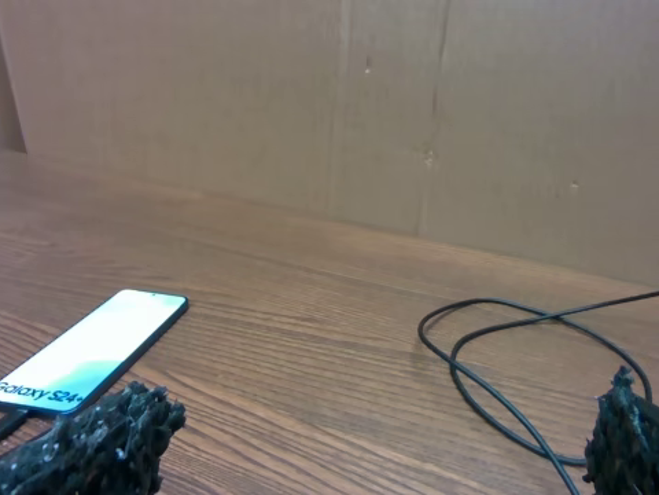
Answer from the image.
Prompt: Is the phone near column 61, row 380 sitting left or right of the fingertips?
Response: Left

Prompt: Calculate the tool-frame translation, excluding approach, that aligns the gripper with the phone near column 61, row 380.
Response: Left: 9.7 in / down: 6.3 in

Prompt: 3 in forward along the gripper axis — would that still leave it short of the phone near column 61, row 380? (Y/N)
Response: Y

